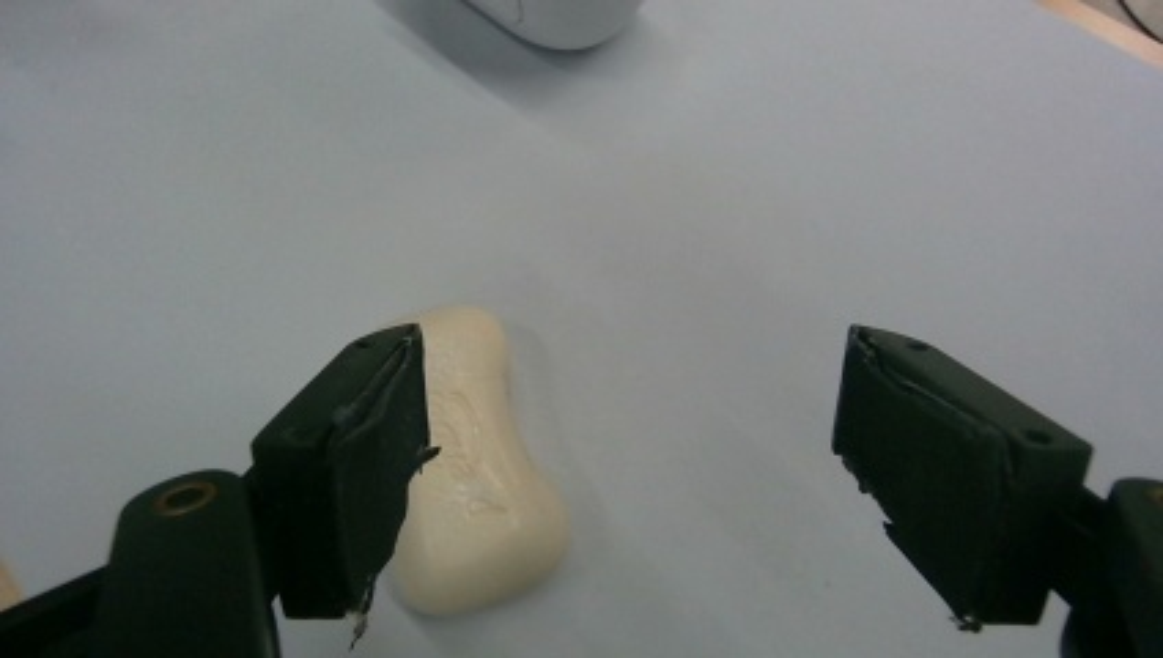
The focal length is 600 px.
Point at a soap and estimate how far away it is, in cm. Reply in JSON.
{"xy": [481, 541], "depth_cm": 16.1}
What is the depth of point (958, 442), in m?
0.070
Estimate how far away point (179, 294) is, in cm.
22.2
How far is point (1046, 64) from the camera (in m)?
0.311
